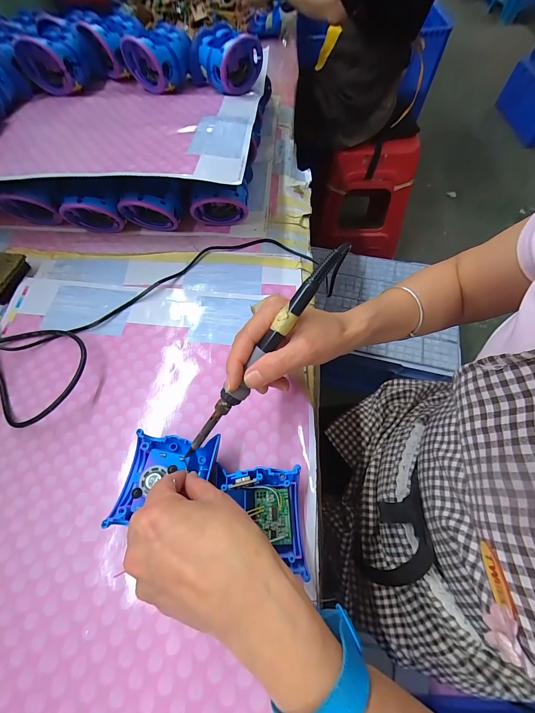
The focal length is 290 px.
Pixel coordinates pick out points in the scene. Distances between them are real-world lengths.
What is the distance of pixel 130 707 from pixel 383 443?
15.08 inches

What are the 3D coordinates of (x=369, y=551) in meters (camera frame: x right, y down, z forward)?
(0.138, 0.263, 0.391)

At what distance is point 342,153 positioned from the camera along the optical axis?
0.953m

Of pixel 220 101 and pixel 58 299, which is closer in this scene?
pixel 58 299

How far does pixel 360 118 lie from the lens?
87.6 cm

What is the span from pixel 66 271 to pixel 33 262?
5.7cm

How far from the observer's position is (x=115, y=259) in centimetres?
41.5

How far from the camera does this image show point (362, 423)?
470 mm

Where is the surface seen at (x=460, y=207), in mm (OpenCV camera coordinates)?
(1074, -829, 1614)

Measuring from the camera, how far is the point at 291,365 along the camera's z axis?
223mm

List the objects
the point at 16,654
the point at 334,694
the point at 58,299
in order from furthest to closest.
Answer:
the point at 58,299
the point at 16,654
the point at 334,694

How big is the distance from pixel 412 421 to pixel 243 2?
1.060 metres

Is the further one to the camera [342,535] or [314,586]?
[342,535]

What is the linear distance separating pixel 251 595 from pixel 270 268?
35.3 cm

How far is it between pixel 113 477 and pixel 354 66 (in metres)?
1.174

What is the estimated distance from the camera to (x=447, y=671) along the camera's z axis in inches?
12.70

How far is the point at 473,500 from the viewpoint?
0.206 metres

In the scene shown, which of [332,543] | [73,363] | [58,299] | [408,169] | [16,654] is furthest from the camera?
[408,169]

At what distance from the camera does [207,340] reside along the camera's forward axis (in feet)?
1.170

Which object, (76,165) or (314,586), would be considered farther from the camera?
(76,165)

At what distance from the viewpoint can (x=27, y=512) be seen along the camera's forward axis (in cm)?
27.7

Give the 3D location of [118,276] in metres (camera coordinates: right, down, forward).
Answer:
(-0.206, -0.110, 0.402)

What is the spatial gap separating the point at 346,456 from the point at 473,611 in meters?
0.215
